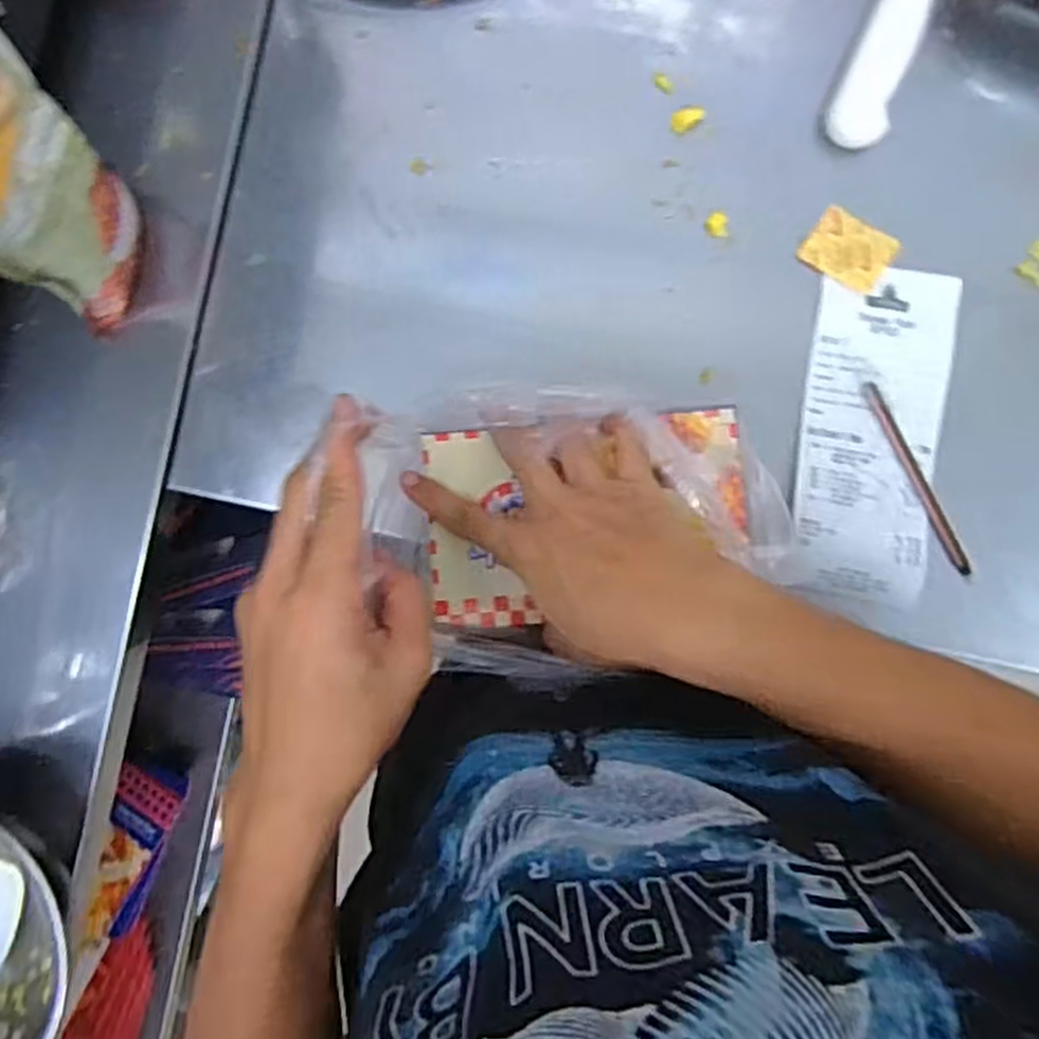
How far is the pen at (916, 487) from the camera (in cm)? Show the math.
Edge pixels: (865, 381), (968, 578)
Physical size parallel to the image plane ≈ 13.3 cm
Size in the image = √((968 - 865)² + (578 - 381)²) = 222 px
Focal length ≈ 800 px
Depth = focal length × physical size / size in the image = 800 × 13.3 / 222 = 47.9 cm
